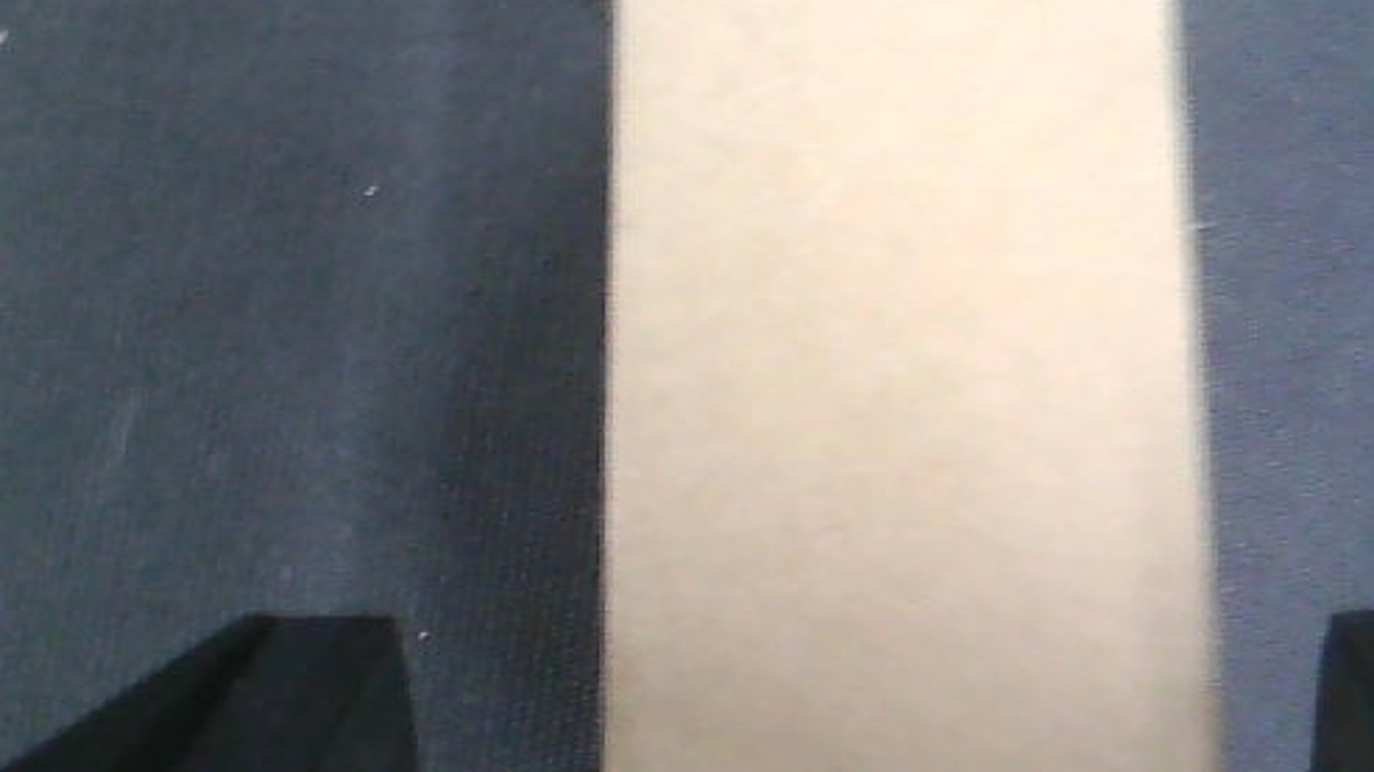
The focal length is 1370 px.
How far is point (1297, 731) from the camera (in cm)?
27.2
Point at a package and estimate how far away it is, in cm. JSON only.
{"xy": [901, 369], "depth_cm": 12.4}
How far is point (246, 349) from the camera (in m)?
0.27
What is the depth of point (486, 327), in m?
0.27
